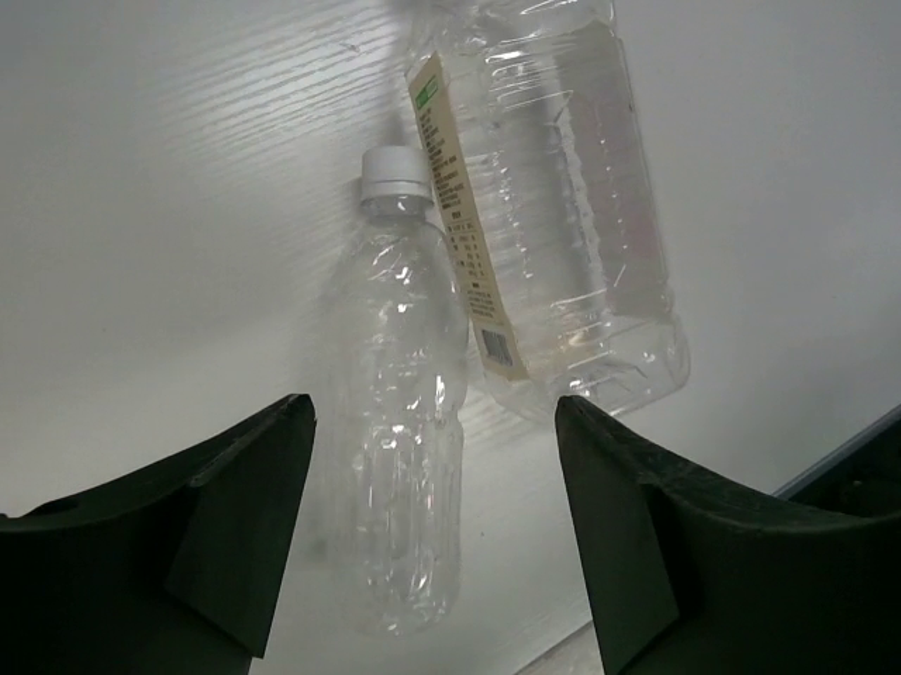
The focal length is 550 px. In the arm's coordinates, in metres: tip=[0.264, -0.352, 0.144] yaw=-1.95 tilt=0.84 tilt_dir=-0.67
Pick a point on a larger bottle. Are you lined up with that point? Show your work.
Larger bottle: at (563, 197)
Where the gripper would land, going straight down: (363, 353)
Offset right in the image ≈ 0.077 m
Offset up in the image ≈ 0.069 m
Image right, in the arm's axes = (cos(yaw), sin(yaw)) = (cos(-1.95), sin(-1.95)) = (-0.370, -0.929)
Image up, in the arm's axes = (-sin(yaw), cos(yaw)) = (0.929, -0.370)
Move = offset right * image right + offset up * image up = 0.077 * (-0.370, -0.929) + 0.069 * (0.929, -0.370) = (0.036, -0.097) m
Target = tip + move = (0.264, -0.352) + (0.036, -0.097) = (0.300, -0.449) m
Length of the move = sqrt(0.036^2 + (-0.097)^2) = 0.103 m
Lined up (within 0.02 m)? 0.103 >= 0.02, so no
